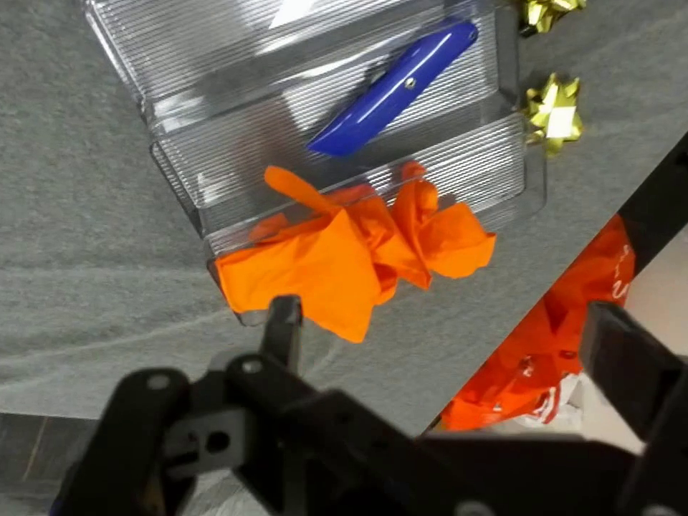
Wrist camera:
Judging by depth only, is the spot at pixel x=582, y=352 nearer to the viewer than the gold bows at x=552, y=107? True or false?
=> True
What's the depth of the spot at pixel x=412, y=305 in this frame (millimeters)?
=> Approximately 578 mm
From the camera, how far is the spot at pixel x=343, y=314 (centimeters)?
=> Approximately 36.0 cm
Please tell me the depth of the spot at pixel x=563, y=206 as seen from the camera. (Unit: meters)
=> Approximately 0.535 m
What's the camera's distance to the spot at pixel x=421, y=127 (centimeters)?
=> Approximately 40.9 cm
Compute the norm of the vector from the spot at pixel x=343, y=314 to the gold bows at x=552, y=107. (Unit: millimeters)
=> Approximately 239 mm
